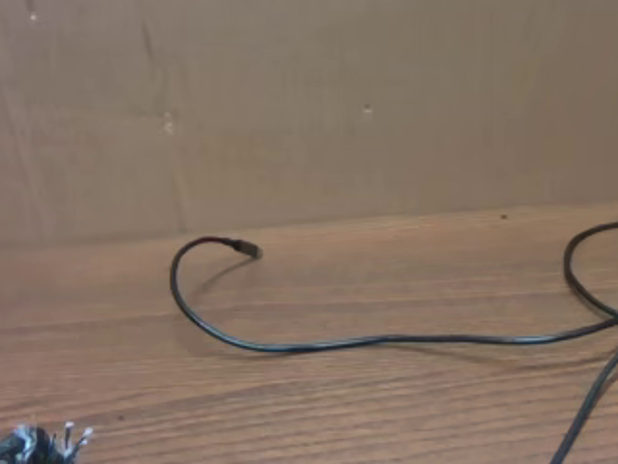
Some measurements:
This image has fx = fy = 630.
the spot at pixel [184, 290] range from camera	549 mm
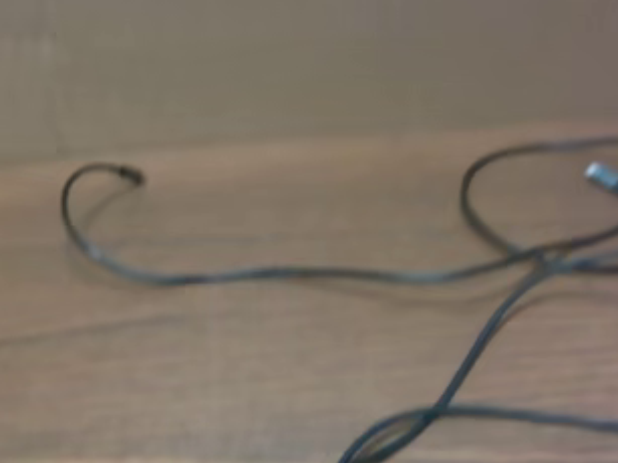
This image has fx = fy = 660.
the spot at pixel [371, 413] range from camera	368 mm
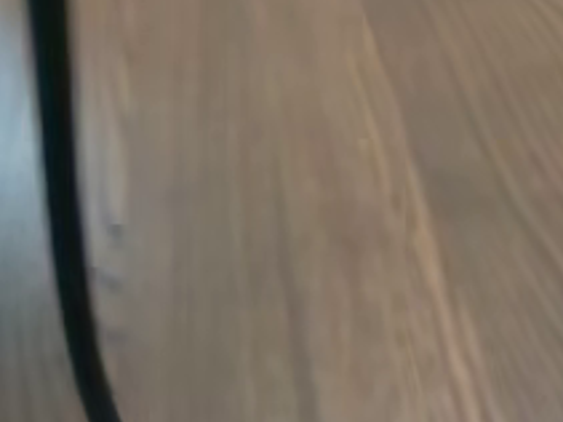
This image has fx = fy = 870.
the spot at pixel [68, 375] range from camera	421 mm
